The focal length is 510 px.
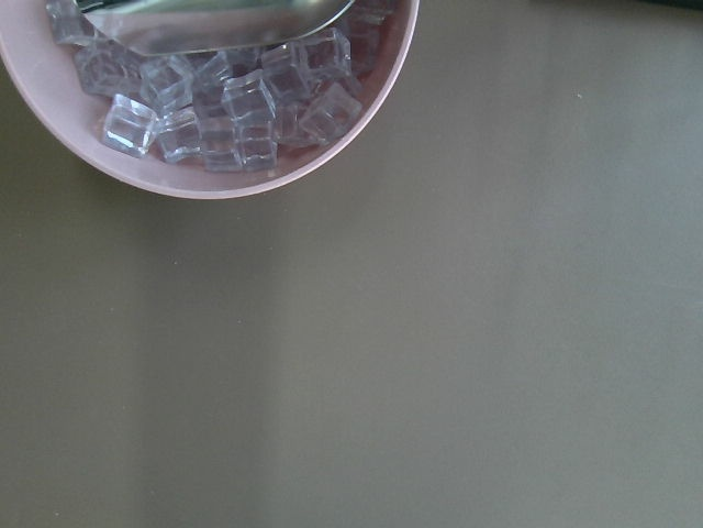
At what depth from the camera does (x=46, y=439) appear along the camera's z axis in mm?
352

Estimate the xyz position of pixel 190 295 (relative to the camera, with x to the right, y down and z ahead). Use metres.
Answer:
(-0.109, 0.022, 0.340)

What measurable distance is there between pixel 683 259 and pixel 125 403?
1.275 feet

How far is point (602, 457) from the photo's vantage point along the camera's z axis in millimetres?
353

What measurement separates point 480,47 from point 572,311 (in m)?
0.182

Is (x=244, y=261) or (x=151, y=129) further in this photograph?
(x=244, y=261)

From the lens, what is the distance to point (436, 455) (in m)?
0.353

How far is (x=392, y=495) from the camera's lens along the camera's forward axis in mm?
356

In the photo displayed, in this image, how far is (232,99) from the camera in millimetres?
271

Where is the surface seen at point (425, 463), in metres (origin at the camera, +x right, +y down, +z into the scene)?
(0.051, 0.140, 0.354)

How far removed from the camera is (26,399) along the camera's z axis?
349 mm

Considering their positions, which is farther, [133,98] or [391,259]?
[391,259]

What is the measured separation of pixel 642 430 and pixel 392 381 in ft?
0.578

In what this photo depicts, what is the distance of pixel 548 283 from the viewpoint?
0.338 m

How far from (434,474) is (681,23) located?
0.336m

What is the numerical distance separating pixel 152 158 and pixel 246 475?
0.732 ft

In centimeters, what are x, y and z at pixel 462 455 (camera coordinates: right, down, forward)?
(7.6, 13.4, 35.3)

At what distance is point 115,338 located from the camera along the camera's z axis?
0.344m

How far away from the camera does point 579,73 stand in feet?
1.057

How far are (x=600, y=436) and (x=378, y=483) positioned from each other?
0.157 m
